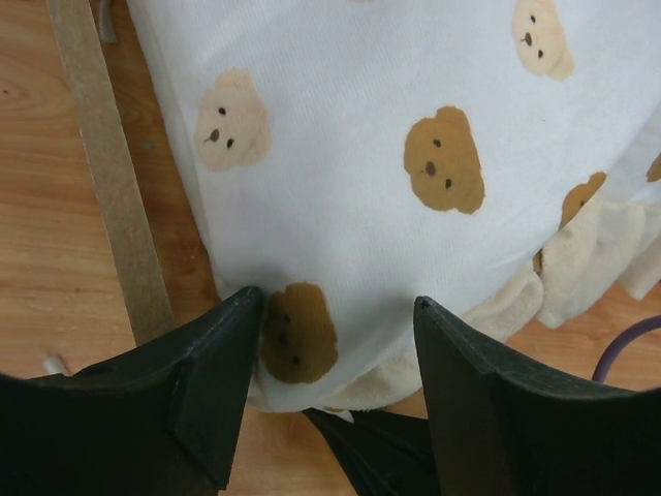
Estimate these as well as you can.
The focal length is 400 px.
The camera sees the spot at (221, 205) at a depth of 13.8 centimeters.
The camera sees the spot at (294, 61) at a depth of 13.8 centimeters.
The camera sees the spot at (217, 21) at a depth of 13.5 centimeters.
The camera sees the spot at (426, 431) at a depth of 21.2 centimeters.
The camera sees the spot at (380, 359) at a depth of 15.6 centimeters.
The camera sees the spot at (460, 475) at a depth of 9.0 centimeters.
